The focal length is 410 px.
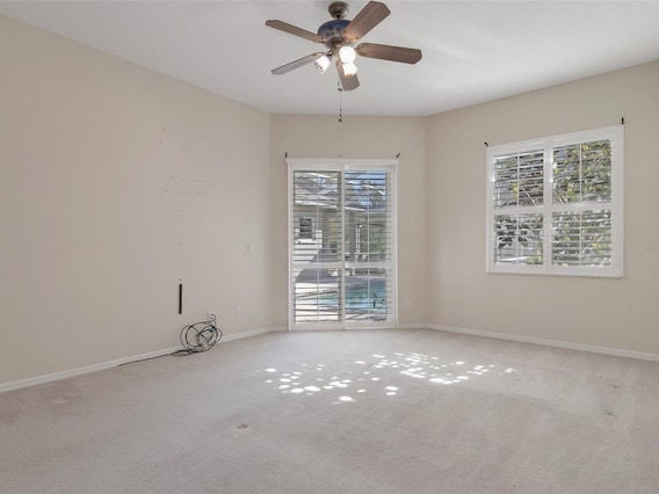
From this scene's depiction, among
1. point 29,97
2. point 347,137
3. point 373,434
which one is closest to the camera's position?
point 373,434

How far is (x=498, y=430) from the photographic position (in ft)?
8.32

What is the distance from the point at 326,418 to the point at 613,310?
134 inches

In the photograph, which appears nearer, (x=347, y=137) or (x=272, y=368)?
(x=272, y=368)

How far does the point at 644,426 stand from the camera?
2.64m

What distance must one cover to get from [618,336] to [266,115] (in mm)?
4782

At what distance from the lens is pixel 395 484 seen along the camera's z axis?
1961mm

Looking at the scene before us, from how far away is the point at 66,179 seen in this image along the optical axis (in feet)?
11.4

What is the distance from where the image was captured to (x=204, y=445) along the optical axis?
2.30 m

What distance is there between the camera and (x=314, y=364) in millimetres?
3908

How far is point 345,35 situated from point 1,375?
360 cm

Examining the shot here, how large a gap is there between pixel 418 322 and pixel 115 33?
15.6ft

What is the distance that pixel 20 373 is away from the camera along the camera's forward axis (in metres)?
3.18

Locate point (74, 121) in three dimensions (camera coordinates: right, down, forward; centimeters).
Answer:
(-223, -110, 353)

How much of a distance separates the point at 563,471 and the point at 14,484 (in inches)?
105

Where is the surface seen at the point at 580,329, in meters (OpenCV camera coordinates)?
(2.70, 0.89, 4.53)

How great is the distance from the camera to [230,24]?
330cm

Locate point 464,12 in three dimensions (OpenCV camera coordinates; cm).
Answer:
(102, -178, 315)

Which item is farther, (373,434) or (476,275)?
(476,275)

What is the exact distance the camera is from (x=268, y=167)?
551cm

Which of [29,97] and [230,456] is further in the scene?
[29,97]

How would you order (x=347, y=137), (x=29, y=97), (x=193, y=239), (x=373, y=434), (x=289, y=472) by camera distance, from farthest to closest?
(x=347, y=137)
(x=193, y=239)
(x=29, y=97)
(x=373, y=434)
(x=289, y=472)

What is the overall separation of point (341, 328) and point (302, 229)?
4.72 feet
